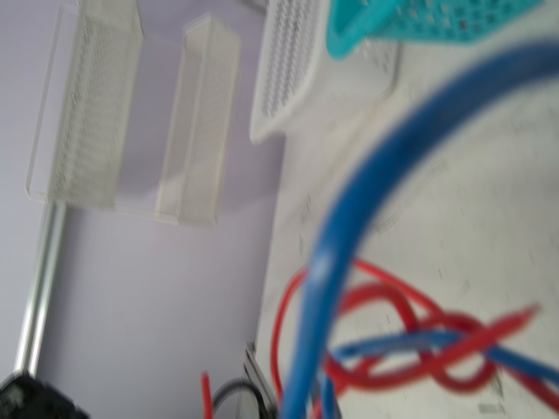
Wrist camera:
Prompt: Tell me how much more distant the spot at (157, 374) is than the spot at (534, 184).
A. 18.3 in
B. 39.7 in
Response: A

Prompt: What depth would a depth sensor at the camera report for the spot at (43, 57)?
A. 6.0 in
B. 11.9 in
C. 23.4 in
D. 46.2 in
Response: C

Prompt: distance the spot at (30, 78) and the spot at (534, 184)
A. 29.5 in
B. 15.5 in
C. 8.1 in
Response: A

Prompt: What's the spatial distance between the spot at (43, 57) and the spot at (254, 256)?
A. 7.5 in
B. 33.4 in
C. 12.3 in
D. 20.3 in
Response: D

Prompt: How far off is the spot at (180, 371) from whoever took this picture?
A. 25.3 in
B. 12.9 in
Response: A

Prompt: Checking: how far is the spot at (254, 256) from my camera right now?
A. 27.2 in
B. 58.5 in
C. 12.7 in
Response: A

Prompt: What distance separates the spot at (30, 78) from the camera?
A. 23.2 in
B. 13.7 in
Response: A

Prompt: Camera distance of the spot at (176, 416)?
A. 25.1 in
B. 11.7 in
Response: A

